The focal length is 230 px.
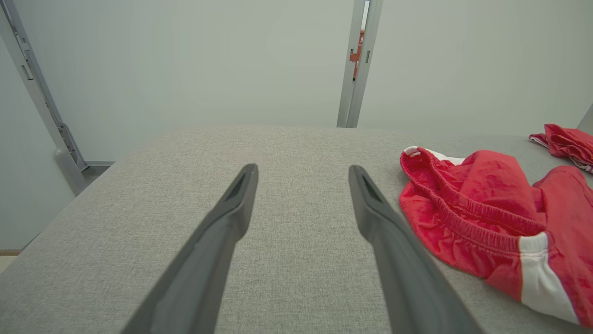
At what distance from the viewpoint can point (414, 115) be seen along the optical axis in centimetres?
81.2

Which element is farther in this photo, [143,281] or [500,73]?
[500,73]

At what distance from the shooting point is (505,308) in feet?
0.621

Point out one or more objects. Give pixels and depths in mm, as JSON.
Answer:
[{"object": "shorts", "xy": [491, 217], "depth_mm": 225}]

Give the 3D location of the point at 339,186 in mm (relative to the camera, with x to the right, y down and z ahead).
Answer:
(60, 36, 308)

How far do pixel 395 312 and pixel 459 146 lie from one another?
0.483 m

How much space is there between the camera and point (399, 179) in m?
0.326

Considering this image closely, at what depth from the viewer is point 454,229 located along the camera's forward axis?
22.4 centimetres

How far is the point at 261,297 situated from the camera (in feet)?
0.622

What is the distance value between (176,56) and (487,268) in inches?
32.72

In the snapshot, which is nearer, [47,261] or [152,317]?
[152,317]

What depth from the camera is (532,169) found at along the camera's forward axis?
1.238 ft

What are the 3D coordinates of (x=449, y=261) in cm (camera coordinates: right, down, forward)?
(15.2, 10.1, 21.7)

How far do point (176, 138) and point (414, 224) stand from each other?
416mm

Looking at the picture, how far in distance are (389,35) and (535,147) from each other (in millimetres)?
472

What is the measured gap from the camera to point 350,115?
0.804 meters

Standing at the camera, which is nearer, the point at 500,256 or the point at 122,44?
the point at 500,256

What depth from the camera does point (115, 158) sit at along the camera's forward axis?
2.755ft
